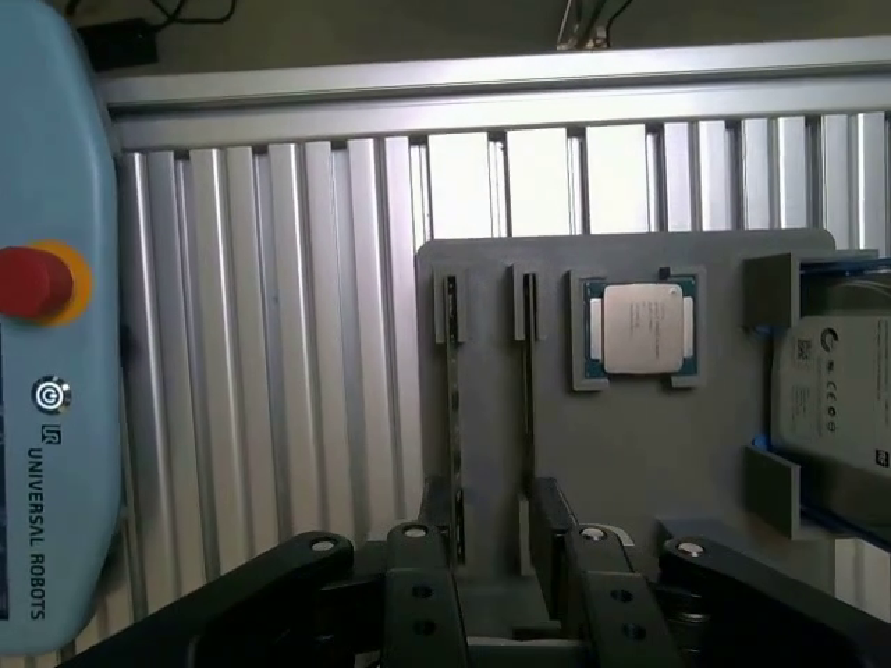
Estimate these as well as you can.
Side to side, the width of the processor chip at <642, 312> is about 3.8 centimeters.
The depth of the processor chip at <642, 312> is 25.7 centimeters.
